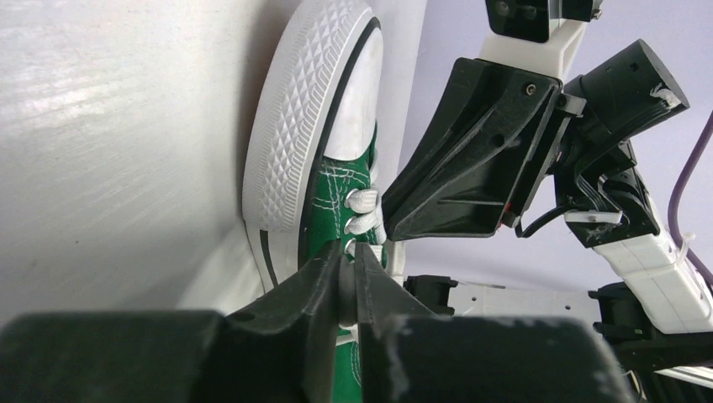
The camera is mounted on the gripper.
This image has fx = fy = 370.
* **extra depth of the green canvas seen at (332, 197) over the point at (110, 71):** 7cm
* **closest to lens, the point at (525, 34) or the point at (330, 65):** the point at (330, 65)
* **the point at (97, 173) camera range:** 8cm
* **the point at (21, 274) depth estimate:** 7cm
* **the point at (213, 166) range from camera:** 12cm
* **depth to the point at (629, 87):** 23cm
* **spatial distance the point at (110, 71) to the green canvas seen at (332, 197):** 9cm
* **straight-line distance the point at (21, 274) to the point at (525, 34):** 25cm
